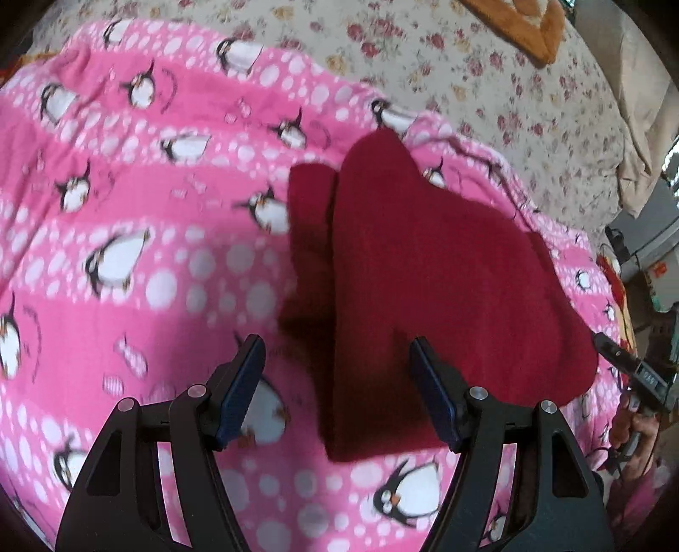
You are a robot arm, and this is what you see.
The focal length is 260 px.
- depth from camera for the surface at (115,254)
- 12.4 centimeters
- How long would a straight line from the surface at (337,89) to the surface at (115,254) be?
- 25.0 centimeters
- Say how far the surface at (284,386) is from the surface at (445,120).
- 31.6 centimeters
